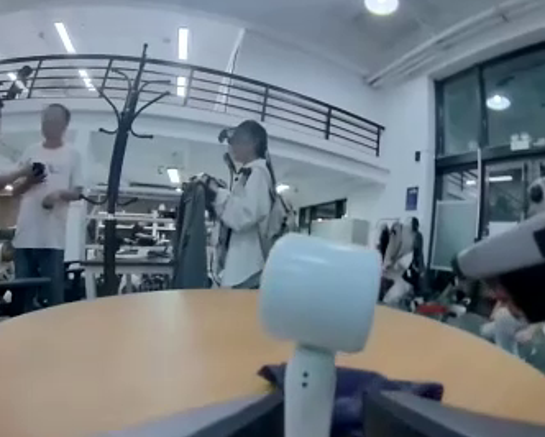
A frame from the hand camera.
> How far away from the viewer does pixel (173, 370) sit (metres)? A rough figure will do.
About 0.28 m.
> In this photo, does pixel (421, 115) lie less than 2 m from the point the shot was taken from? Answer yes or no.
no
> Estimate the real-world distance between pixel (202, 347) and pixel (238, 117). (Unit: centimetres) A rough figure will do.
They're about 343 cm apart.
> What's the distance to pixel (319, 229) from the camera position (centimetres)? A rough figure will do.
Looks like 553 cm.
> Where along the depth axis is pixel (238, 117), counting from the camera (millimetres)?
It's 3393 mm away.
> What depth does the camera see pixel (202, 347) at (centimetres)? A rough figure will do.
Looks like 36 cm.
